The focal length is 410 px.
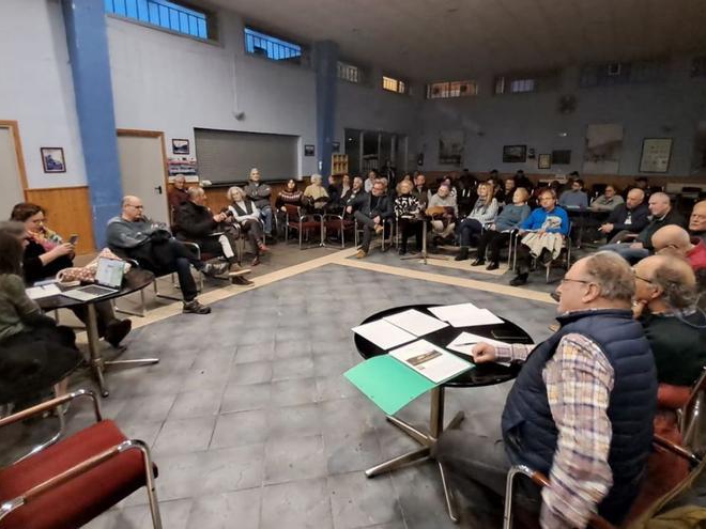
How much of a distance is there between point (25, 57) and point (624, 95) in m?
12.1

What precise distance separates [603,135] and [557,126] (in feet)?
3.84

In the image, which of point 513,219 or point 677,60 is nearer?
point 513,219

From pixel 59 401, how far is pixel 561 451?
1.75 meters

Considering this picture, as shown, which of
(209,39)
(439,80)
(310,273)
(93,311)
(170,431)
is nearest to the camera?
(170,431)

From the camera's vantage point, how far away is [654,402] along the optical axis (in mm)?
1105

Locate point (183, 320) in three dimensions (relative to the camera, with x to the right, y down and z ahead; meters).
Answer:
(-1.57, 0.52, 3.83)

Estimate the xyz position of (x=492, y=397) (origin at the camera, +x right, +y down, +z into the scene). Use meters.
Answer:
(0.89, 0.85, 2.56)

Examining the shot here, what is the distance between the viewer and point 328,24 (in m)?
7.77

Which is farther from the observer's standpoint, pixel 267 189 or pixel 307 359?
pixel 267 189

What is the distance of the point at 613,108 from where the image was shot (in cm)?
1021

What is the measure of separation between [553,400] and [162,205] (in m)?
7.33

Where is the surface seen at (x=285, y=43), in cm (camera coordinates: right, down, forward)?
(-144, -475, 876)

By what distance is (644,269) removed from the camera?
5.44 ft

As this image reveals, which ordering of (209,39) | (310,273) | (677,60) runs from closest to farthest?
(310,273), (209,39), (677,60)

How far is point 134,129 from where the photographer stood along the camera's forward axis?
6524mm

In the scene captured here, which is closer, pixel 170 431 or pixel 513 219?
pixel 170 431

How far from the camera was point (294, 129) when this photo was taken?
918 cm

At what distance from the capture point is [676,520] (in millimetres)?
743

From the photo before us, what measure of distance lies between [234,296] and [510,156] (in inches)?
398

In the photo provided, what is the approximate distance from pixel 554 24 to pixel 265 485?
8.78 meters

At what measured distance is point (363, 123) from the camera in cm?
1104

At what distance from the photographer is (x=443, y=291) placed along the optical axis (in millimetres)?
4609
